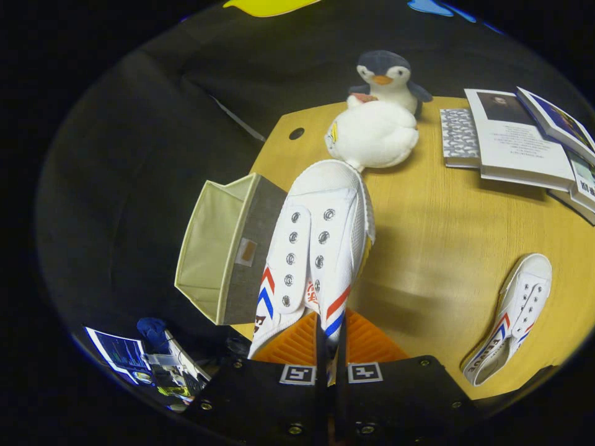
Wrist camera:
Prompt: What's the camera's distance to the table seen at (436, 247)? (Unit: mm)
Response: 262 millimetres.

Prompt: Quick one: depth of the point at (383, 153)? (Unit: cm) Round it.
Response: 30 centimetres.

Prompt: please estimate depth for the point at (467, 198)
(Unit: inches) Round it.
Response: 10 inches.

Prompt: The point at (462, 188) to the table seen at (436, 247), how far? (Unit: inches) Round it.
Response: 5 inches.

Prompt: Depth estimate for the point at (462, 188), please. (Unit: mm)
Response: 263 millimetres.

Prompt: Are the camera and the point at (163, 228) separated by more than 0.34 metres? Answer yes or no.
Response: Yes.

